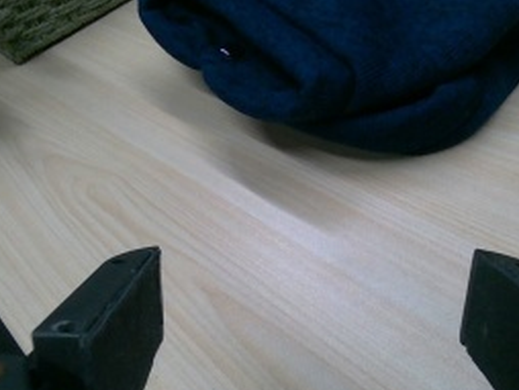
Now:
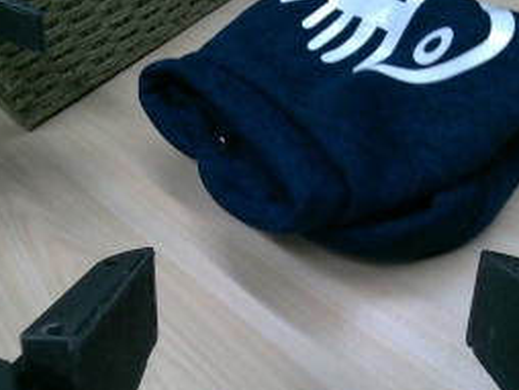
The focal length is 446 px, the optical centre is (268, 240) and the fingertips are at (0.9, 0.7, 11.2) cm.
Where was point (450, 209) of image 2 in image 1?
[452, 96]
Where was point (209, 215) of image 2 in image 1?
[210, 129]
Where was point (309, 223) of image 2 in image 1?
[317, 105]
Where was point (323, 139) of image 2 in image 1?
[328, 36]
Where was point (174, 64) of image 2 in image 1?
out of view
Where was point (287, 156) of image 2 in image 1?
[293, 47]
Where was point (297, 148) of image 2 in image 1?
[303, 42]
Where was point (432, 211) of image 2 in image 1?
[434, 97]
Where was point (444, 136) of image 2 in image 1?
[445, 31]
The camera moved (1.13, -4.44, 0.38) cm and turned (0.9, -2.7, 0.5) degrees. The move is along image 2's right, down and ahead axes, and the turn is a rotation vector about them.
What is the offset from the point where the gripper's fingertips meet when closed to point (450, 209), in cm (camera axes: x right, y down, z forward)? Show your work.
Same point in image 1: (452, 96)
Lens distortion: small
Corrected for the turn = (452, 96) rotated by (-0.9, 2.7, -0.5) degrees = (475, 99)
Shift in y = 99 - 209 = -110 px
Pixels from centre = 99 - 240 = -141 px
Depth = (focal length * move down - pixels from centre * move ahead) / shift = (446 * (-4.44) - (-141) * 0.38) / (-110) = (-1980.24 - (-53.58)) / (-110) = -1926.66 / (-110) = 17.5 cm
Right of the camera = (x - centre x) * depth / focal length = (450 - 268) * 17.5 / 446 = 7.1 cm
Down from the camera = (y - centre y) * depth / focal length = (209 - 240) * 17.5 / 446 = -1.2 cm
From the fingertips = (right, down, depth) - fingertips = (7.1, -1.2, 17.5) - (0.9, 0.7, 11.2) = (6.2, -1.9, 6.3) cm
If I closed now, would that point be between the fingertips? no
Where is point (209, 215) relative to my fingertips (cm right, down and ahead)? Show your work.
Same point in image 1: (210, 129)
Lens distortion: small
Corrected for the turn = (210, 129) rotated by (-0.9, 2.7, -0.5) degrees = (231, 137)
Shift in y = 137 - 215 = -78 px
Pixels from centre = 137 - 240 = -103 px
Depth = (focal length * move down - pixels from centre * move ahead) / shift = (446 * (-4.44) - (-103) * 0.38) / (-78) = (-1980.24 - (-39.14)) / (-78) = -1941.1 / (-78) = 24.9 cm
Right of the camera = (x - centre x) * depth / focal length = (209 - 268) * 24.9 / 446 = -3.3 cm
Down from the camera = (y - centre y) * depth / focal length = (215 - 240) * 24.9 / 446 = -1.4 cm
From the fingertips = (right, down, depth) - fingertips = (-3.3, -1.4, 24.9) - (0.9, 0.7, 11.2) = (-4.2, -2.1, 13.7) cm
If I closed now, would that point be between the fingertips? no
